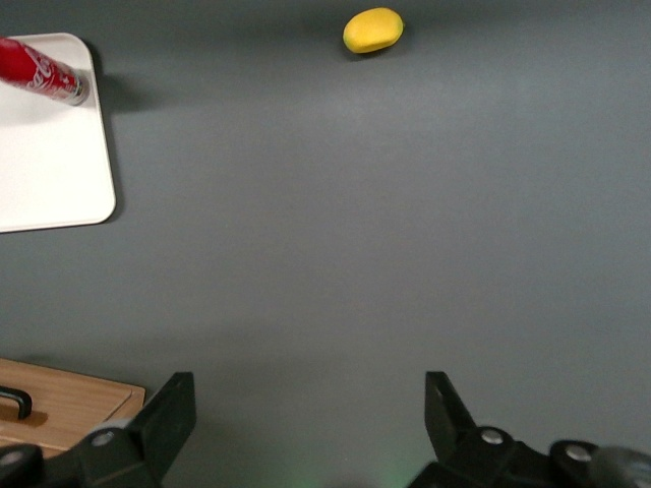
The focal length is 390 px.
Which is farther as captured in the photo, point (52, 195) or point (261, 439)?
point (261, 439)

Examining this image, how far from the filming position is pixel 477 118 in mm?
592

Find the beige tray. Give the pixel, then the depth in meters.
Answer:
(51, 173), 0.574 meters

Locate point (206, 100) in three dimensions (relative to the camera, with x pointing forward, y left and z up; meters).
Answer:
(0.571, 0.180, 0.211)

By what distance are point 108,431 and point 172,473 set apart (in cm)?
68.0

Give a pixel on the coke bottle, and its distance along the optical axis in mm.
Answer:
(41,74), 466 mm

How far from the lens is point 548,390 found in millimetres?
661

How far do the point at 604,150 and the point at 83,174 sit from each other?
79.7 centimetres

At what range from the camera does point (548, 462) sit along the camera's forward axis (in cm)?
9.2

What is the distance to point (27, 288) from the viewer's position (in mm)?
597

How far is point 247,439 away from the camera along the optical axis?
0.648 meters

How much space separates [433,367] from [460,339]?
64 millimetres

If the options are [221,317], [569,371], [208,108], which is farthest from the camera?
[569,371]

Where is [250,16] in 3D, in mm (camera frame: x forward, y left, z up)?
(557, 114, 327)

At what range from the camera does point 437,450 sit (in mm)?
120

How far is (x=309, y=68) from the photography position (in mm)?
571

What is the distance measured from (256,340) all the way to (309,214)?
0.218 meters

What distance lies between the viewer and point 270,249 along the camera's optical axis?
60.6 cm

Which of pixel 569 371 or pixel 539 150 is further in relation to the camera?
pixel 569 371
